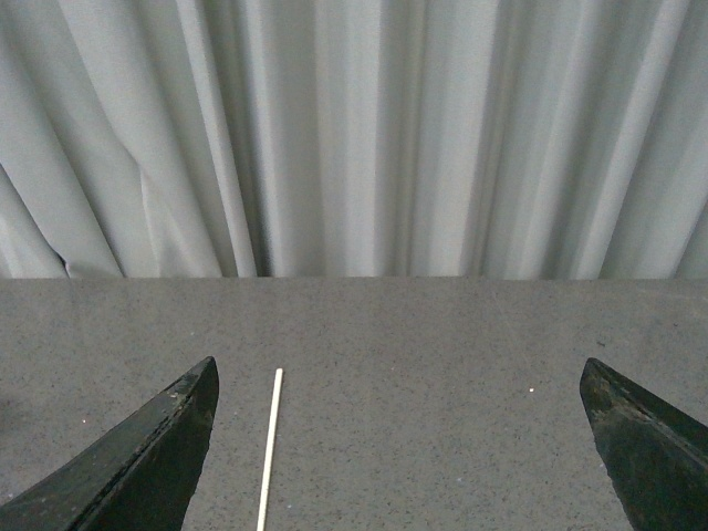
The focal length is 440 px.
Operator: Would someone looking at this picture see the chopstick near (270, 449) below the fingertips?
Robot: yes
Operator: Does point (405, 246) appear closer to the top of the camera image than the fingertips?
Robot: yes
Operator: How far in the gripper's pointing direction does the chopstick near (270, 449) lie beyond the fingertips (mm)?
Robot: 198 millimeters
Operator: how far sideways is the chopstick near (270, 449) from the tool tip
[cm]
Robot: left: 8.8 centimeters
